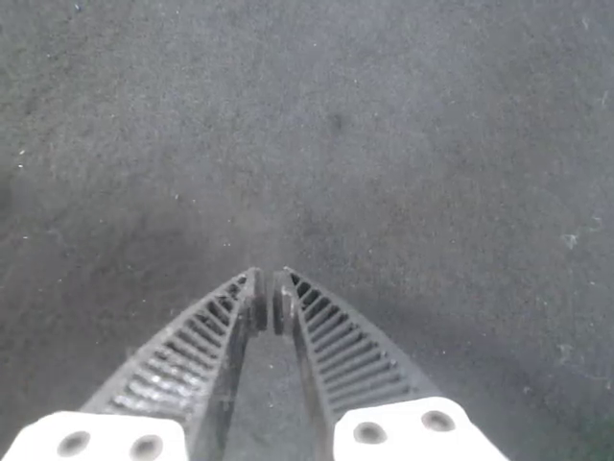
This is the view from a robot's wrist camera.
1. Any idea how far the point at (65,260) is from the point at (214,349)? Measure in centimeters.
10.4cm.
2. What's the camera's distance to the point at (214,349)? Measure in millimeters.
98mm.
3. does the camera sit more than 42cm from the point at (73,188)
No.
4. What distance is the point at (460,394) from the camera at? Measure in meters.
0.142m.
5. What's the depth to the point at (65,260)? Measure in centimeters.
16.9cm.
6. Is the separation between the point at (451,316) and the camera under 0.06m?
No.
